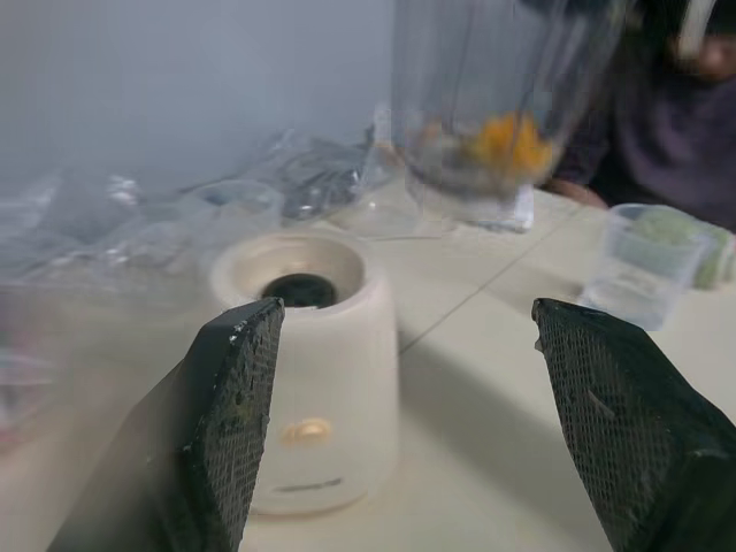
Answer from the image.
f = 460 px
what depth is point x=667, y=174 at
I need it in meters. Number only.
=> 0.876
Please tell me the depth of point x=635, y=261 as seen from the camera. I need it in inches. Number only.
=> 19.0
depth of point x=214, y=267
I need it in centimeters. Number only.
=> 26.9
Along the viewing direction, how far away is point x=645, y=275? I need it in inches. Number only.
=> 18.9
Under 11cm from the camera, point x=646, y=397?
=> yes
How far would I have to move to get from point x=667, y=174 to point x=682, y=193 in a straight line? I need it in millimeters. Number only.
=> 48
